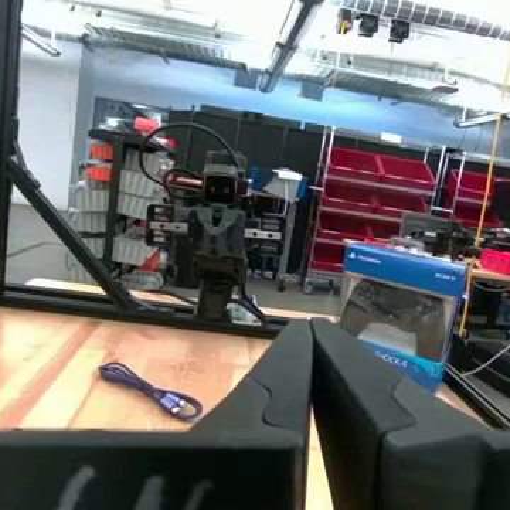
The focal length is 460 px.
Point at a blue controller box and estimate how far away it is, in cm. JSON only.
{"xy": [404, 288], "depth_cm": 64.1}
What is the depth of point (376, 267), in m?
0.658
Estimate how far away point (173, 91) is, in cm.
490.8
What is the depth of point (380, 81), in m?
4.752
